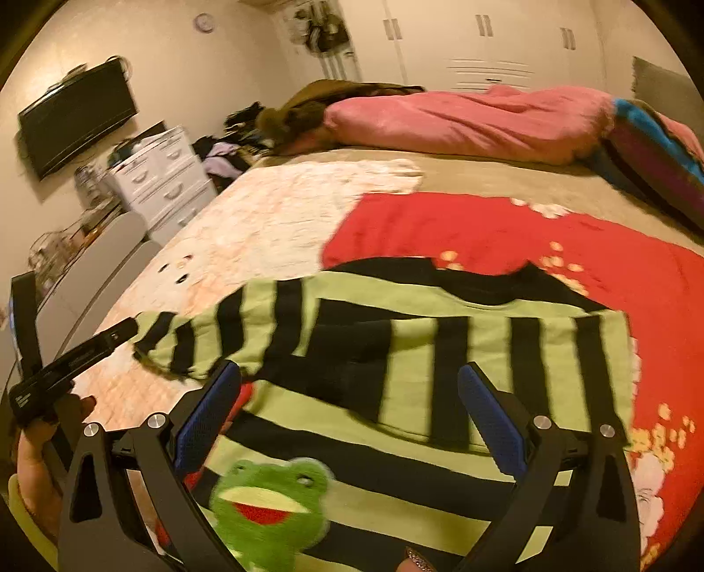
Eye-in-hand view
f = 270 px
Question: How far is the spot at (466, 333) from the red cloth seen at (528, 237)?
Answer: about 20.9 cm

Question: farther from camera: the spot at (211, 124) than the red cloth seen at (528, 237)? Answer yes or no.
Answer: yes

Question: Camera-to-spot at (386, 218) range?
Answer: about 42.9 cm

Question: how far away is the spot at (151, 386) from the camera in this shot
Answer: about 31.7 cm

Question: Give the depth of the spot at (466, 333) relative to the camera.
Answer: about 26.1 cm

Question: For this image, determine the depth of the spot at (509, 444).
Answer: about 6.2 cm

